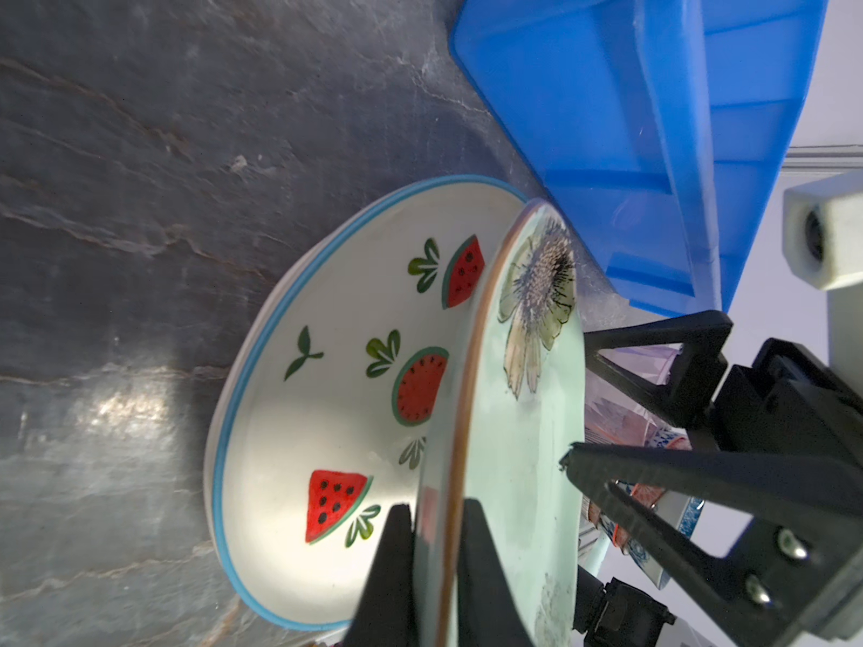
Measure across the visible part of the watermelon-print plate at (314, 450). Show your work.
Actual span ≈ 16.3 cm
Edges: (258, 613), (413, 185)
Apparent span = √((413 − 258)² + (613 − 185)²) = 455 px
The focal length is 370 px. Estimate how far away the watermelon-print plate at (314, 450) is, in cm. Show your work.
Depth = focal length × actual span / apparent span = 370 × 16.3 / 455 = 13.3 cm
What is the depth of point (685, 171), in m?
0.15
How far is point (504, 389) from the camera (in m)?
0.14
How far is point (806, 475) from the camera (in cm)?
10.9
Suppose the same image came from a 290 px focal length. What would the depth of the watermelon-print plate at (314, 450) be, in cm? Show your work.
Depth = focal length × actual span / apparent span = 290 × 16.3 / 455 = 10.4 cm
